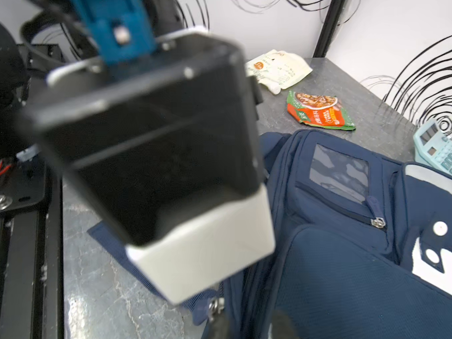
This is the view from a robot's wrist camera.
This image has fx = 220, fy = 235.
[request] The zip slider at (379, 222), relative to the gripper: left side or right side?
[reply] The zip slider at (379, 222)? right.
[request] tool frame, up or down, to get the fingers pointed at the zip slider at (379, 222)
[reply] It's down in the gripper's frame.
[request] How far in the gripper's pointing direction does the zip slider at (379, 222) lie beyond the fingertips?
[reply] Roughly 147 millimeters.
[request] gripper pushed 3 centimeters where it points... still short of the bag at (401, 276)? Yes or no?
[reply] Yes
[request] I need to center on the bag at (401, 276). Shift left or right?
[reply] Right, that's it.
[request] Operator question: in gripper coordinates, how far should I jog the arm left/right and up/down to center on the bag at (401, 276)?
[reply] The gripper should go 132 millimeters to the right and 56 millimeters down.
